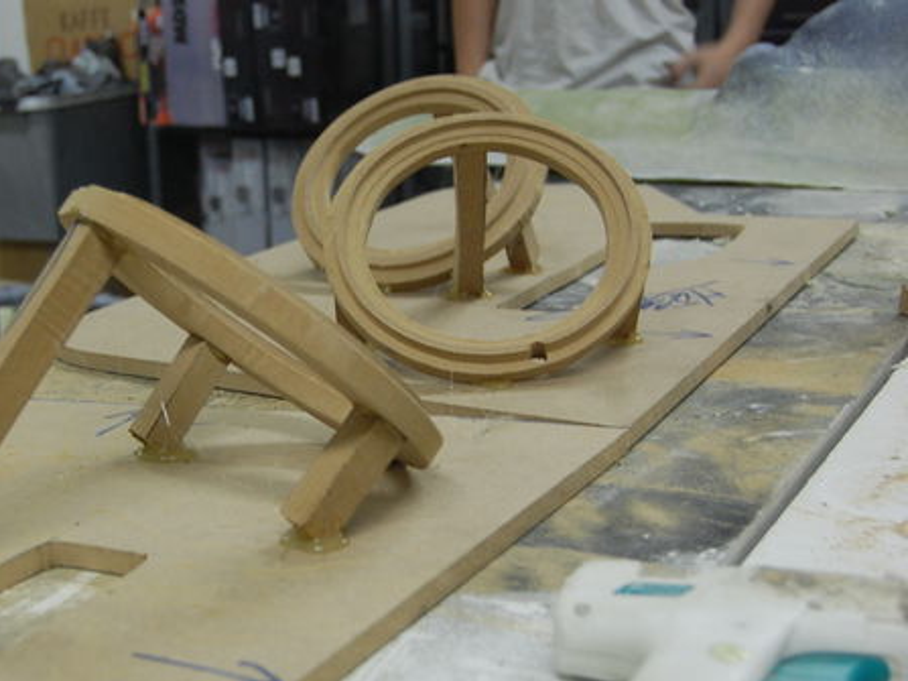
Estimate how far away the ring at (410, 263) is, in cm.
113.2
